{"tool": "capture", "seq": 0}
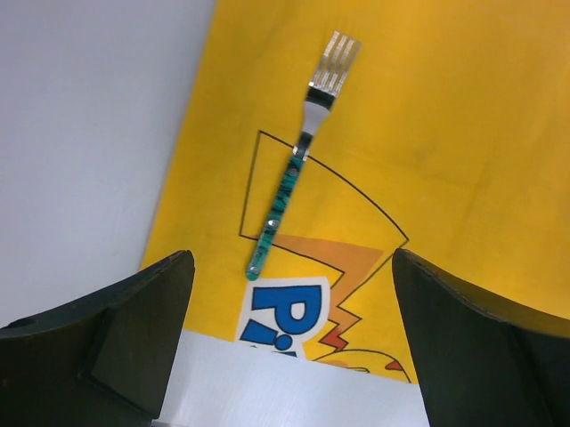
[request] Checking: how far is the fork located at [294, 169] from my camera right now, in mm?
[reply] Approx. 287 millimeters
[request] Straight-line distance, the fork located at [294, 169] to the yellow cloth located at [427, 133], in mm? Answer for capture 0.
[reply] Approx. 122 millimeters
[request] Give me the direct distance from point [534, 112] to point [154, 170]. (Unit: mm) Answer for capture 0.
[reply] Approx. 336 millimeters
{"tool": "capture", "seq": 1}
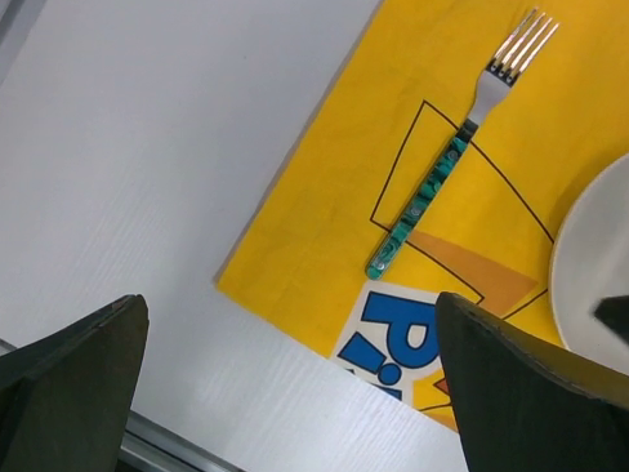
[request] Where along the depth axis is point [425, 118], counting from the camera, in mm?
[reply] Approx. 361 millimeters
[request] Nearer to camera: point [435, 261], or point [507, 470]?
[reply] Point [507, 470]
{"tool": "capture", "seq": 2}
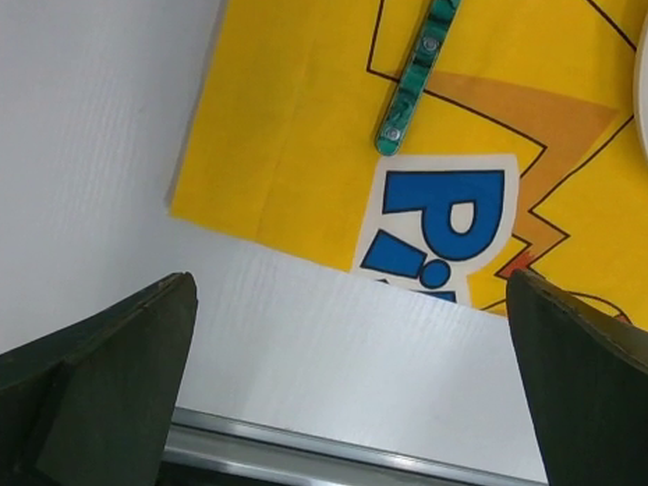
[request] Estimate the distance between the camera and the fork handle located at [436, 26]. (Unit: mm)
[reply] Approx. 247 millimeters
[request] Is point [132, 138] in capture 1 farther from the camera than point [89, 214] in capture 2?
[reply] Yep
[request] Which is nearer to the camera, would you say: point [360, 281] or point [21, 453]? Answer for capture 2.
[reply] Point [21, 453]
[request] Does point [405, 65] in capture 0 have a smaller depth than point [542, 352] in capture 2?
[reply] Nope
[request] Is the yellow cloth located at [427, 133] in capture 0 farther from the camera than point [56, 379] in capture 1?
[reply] Yep
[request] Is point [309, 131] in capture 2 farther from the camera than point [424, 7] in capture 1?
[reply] Nope
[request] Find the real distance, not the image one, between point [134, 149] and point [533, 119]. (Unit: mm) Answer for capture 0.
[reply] Approx. 346 millimeters
